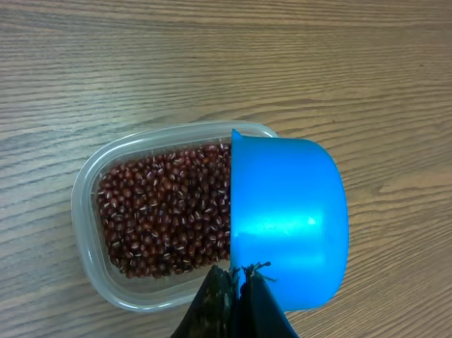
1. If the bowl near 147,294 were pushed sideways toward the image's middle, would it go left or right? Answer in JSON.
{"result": "right"}
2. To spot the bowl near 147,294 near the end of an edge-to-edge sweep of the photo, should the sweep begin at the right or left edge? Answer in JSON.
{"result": "right"}
